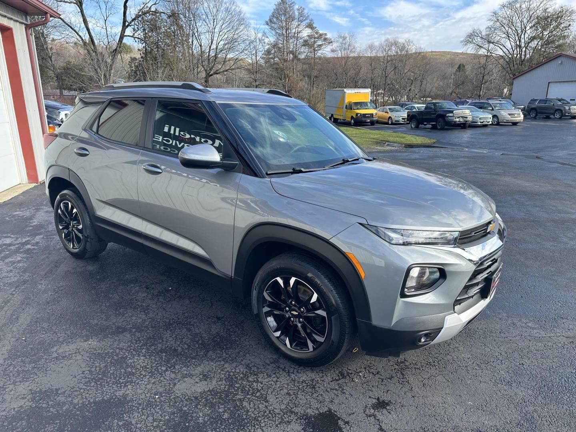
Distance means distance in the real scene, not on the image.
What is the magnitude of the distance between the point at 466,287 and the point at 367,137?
64.0ft

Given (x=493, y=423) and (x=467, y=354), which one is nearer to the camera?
(x=493, y=423)

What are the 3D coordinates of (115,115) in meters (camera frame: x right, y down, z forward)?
(-1.68, -0.98, 3.99)

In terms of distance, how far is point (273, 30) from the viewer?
48.2 m

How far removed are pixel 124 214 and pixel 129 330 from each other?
1111mm

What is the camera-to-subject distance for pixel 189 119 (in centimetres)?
340

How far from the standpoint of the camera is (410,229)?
238 cm

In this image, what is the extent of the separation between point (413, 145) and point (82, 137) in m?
16.0

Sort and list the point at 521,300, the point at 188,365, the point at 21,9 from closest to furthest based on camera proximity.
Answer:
the point at 188,365 < the point at 521,300 < the point at 21,9

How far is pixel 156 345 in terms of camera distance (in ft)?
10.3

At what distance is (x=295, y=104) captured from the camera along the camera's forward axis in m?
3.99

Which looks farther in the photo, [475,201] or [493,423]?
[475,201]

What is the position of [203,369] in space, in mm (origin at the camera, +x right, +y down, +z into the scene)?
(-589, 1070, 2859)

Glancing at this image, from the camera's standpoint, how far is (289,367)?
9.55ft

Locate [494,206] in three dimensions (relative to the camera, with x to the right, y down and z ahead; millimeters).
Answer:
(1572, -72, 3111)

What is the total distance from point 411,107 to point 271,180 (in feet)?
121

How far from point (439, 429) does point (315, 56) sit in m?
53.9

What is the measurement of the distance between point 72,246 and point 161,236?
5.85 feet

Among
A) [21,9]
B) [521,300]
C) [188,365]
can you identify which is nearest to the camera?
[188,365]

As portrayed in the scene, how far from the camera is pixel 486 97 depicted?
6900 cm

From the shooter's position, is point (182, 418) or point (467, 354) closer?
point (182, 418)

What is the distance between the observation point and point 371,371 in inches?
113

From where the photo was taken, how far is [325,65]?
57000mm
